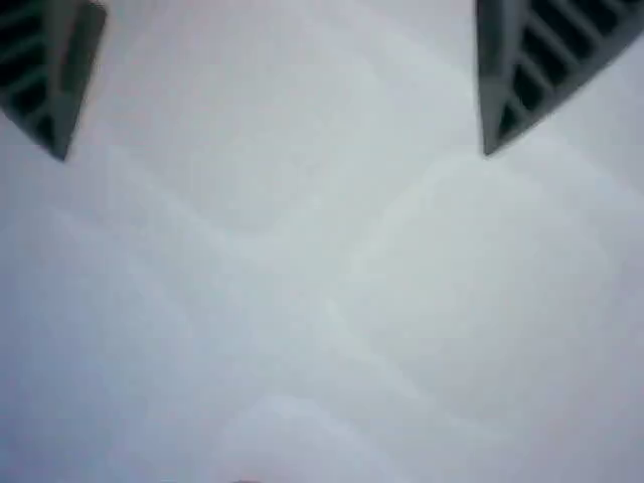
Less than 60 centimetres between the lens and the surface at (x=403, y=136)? yep
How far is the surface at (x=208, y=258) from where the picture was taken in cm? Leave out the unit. 23
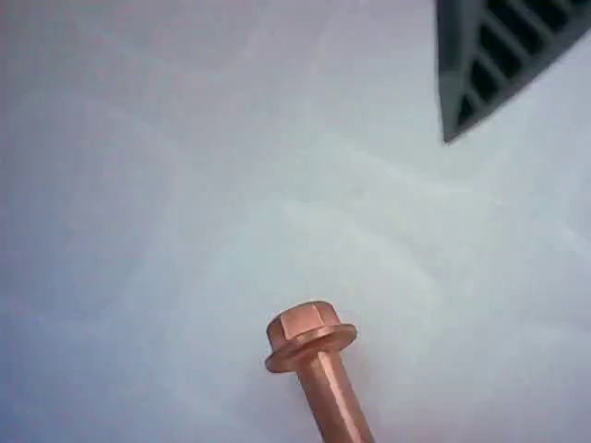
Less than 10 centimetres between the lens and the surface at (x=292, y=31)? nope
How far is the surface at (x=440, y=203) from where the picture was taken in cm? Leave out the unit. 22
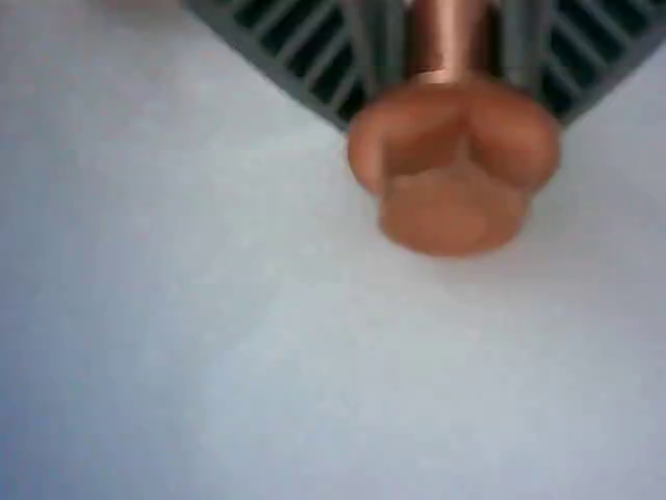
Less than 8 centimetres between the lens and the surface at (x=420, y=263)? nope
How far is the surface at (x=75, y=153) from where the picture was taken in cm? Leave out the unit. 11
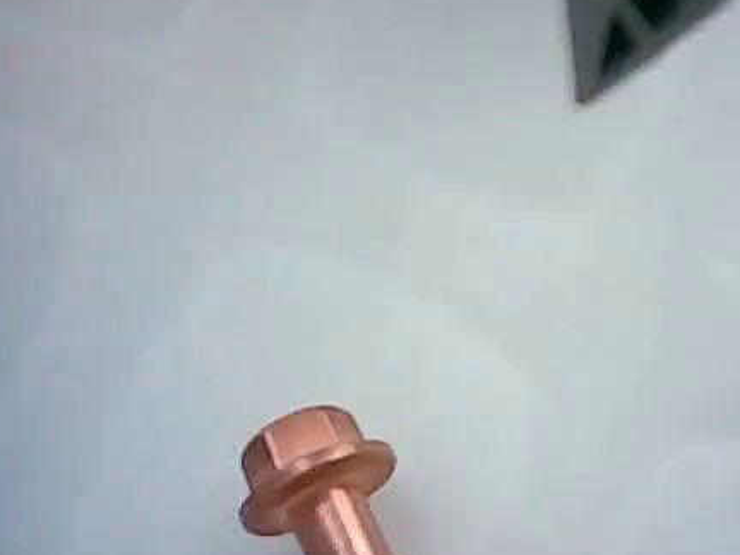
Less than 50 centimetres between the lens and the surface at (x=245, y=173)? yep
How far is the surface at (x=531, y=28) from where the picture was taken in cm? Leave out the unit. 23
